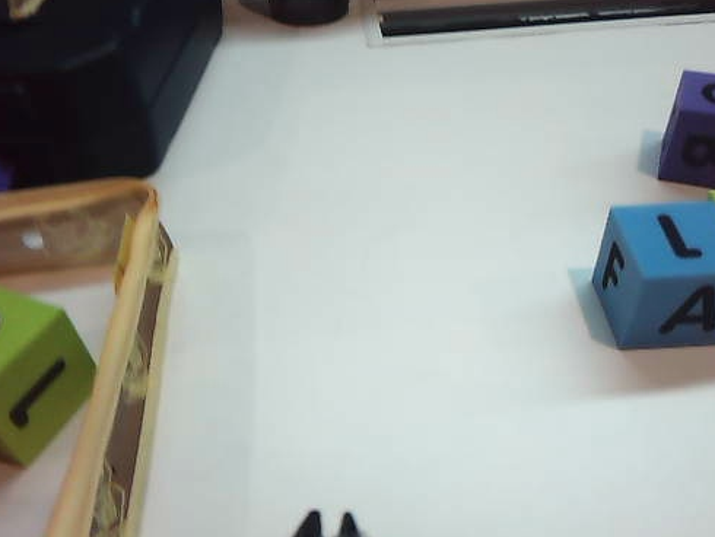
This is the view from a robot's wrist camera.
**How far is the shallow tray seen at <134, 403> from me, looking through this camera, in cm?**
Depth: 29.1 centimeters.

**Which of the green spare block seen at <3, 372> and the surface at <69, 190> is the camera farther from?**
It's the surface at <69, 190>.

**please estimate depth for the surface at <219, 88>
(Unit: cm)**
53.6 centimeters, roughly.

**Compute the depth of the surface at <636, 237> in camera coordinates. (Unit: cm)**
The camera is 29.8 centimeters from the surface at <636, 237>.

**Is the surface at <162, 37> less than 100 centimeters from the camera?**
yes

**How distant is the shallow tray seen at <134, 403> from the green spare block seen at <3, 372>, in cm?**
approx 5.2 centimeters

